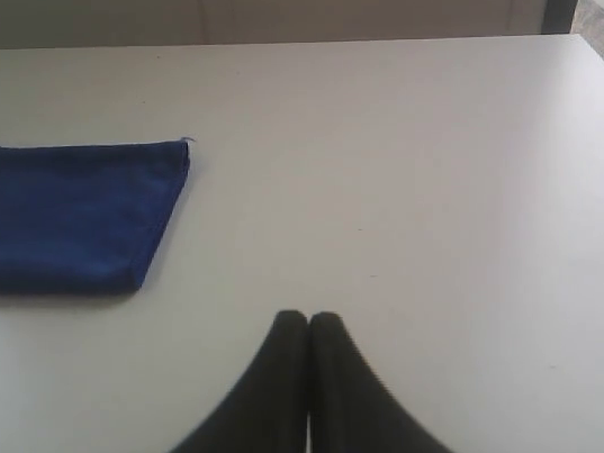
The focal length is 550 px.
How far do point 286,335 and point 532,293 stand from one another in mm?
279

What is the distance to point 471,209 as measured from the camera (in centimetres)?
41.4

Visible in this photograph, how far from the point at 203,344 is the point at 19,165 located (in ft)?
0.87

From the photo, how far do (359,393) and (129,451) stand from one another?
0.23m

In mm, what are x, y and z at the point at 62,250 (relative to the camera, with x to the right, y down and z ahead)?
(-165, 16, 386)

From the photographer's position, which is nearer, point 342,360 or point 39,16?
point 342,360

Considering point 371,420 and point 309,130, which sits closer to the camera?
point 371,420

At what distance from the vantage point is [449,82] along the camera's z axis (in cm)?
59.5

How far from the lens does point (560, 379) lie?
0.29 metres

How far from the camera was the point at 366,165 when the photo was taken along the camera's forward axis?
1.546 ft

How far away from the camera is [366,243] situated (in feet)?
1.28

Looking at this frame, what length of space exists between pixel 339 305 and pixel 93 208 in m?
0.21

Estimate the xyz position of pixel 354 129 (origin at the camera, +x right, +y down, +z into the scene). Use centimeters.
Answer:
(5.0, -9.2, 52.3)

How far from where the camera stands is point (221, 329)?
336mm

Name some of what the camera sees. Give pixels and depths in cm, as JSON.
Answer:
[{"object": "towel", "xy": [55, 217], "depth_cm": 41.7}]

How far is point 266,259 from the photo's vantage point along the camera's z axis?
0.39 meters

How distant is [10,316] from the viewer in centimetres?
35.8

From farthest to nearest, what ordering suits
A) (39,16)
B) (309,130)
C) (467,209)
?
(39,16), (309,130), (467,209)
